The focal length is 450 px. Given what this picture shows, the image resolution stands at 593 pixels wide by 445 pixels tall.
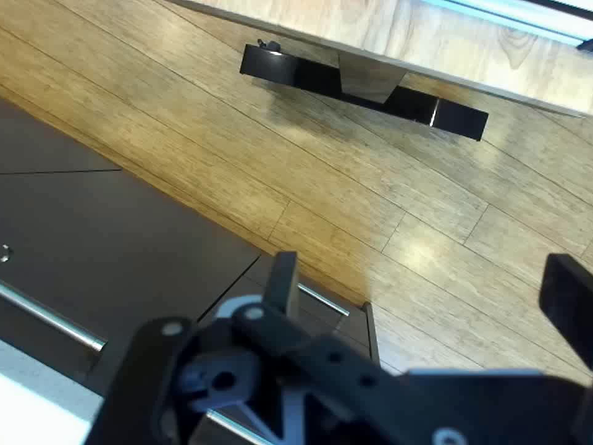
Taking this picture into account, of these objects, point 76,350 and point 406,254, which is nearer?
point 76,350

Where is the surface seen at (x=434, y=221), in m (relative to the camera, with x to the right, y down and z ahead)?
(0.372, -0.003, 1.192)

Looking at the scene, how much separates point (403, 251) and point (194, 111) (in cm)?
66.6

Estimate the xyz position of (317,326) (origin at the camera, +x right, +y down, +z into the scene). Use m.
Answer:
(0.041, 0.195, 0.851)

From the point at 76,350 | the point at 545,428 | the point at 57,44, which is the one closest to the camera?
the point at 545,428

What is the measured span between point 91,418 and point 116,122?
99.5cm

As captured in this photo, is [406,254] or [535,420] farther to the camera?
[406,254]

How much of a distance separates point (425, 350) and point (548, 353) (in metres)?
0.35

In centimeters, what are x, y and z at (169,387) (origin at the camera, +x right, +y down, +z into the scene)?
(-2.5, 3.3, 9.2)

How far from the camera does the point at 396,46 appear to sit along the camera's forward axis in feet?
1.55

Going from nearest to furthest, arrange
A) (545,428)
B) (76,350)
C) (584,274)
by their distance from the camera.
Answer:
(545,428) → (584,274) → (76,350)

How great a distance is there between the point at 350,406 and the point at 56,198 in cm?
83.5

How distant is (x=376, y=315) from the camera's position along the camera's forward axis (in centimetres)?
124.5

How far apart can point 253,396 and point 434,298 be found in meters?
1.19

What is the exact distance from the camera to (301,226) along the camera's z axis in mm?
1226

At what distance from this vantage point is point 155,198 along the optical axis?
113.4 centimetres

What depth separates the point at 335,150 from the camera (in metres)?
1.19

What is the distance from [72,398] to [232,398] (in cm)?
36.2

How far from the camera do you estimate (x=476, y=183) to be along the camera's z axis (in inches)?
46.09

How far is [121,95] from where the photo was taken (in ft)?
4.05

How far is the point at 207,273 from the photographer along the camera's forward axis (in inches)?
33.34

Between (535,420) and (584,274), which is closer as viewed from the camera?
(535,420)

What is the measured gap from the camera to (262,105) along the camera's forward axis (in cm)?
119.1
